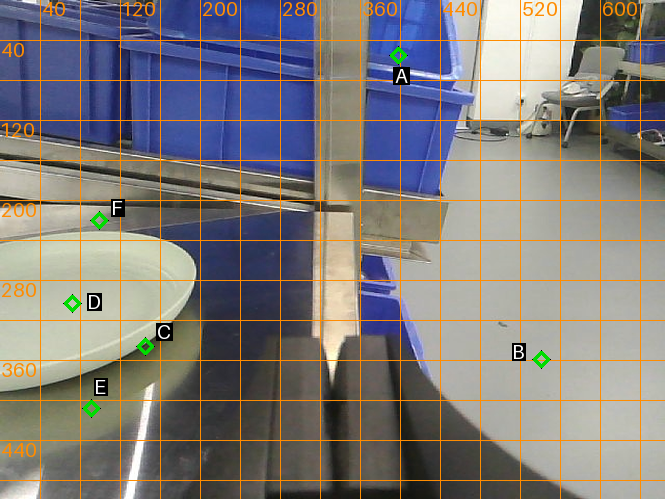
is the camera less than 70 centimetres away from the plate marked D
Yes
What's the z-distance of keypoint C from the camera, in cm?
38.8
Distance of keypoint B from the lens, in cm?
168.4
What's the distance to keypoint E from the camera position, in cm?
33.2
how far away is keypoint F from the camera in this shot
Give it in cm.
63.8
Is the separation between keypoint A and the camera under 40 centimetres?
No
